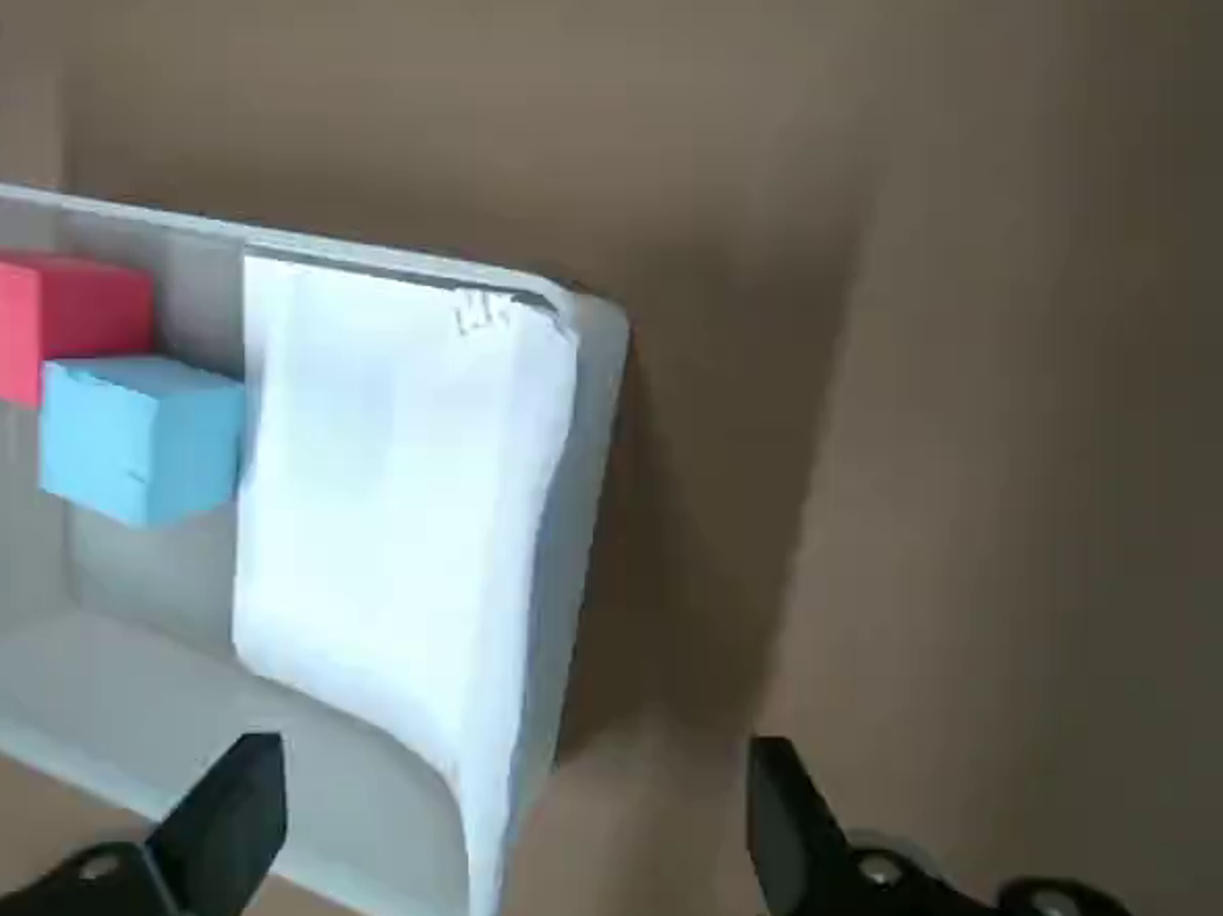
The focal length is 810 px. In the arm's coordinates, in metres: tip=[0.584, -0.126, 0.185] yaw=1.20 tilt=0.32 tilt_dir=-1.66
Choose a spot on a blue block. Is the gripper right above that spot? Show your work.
Blue block: at (141, 442)
Going straight down, the gripper lands at: (688, 521)
Offset right in the picture ≈ -0.221 m
Offset up in the picture ≈ 0.030 m
Picture right, in the arm's axes = (cos(yaw), sin(yaw)) = (cos(1.20), sin(1.20)) = (0.362, 0.932)
Picture up, in the arm's axes = (-sin(yaw), cos(yaw)) = (-0.932, 0.362)
Move = offset right × picture right + offset up × picture up = -0.221 × (0.362, 0.932) + 0.030 × (-0.932, 0.362) = (-0.108, -0.195) m
Target = tip + move = (0.584, -0.126) + (-0.108, -0.195) = (0.476, -0.321) m
Length of the move = √((-0.108)² + (-0.195)²) = 0.223 m
Lined up (within 0.02 m)? 0.223 ≥ 0.02, so no
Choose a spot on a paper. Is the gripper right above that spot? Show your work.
Paper: at (396, 500)
Going straight down, the gripper lands at: (688, 521)
Offset right in the picture ≈ -0.133 m
Offset up in the picture ≈ -0.001 m
Picture right, in the arm's axes = (cos(yaw), sin(yaw)) = (cos(1.20), sin(1.20)) = (0.362, 0.932)
Picture up, in the arm's axes = (-sin(yaw), cos(yaw)) = (-0.932, 0.362)
Move = offset right × picture right + offset up × picture up = -0.133 × (0.362, 0.932) + (-0.001) × (-0.932, 0.362) = (-0.047, -0.124) m
Target = tip + move = (0.584, -0.126) + (-0.047, -0.124) = (0.537, -0.250) m
Length of the move = √((-0.047)² + (-0.124)²) = 0.133 m
Lined up (within 0.02 m)? 0.133 ≥ 0.02, so no
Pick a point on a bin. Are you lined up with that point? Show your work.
Bin: at (148, 674)
Going straight down, the gripper lands at: (688, 521)
Offset right in the picture ≈ -0.269 m
Offset up in the picture ≈ -0.097 m
Picture right, in the arm's axes = (cos(yaw), sin(yaw)) = (cos(1.20), sin(1.20)) = (0.362, 0.932)
Picture up, in the arm's axes = (-sin(yaw), cos(yaw)) = (-0.932, 0.362)
Move = offset right × picture right + offset up × picture up = -0.269 × (0.362, 0.932) + (-0.097) × (-0.932, 0.362) = (-0.007, -0.286) m
Target = tip + move = (0.584, -0.126) + (-0.007, -0.286) = (0.577, -0.412) m
Length of the move = √((-0.007)² + (-0.286)²) = 0.286 m
Lined up (within 0.02 m)? 0.286 ≥ 0.02, so no
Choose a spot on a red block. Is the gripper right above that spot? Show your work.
Red block: at (42, 322)
Going straight down, the gripper lands at: (688, 521)
Offset right in the picture ≈ -0.271 m
Offset up in the picture ≈ 0.080 m
Picture right, in the arm's axes = (cos(yaw), sin(yaw)) = (cos(1.20), sin(1.20)) = (0.362, 0.932)
Picture up, in the arm's axes = (-sin(yaw), cos(yaw)) = (-0.932, 0.362)
Move = offset right × picture right + offset up × picture up = -0.271 × (0.362, 0.932) + 0.080 × (-0.932, 0.362) = (-0.173, -0.224) m
Target = tip + move = (0.584, -0.126) + (-0.173, -0.224) = (0.411, -0.350) m
Length of the move = √((-0.173)² + (-0.224)²) = 0.283 m
Lined up (within 0.02 m)? 0.283 ≥ 0.02, so no
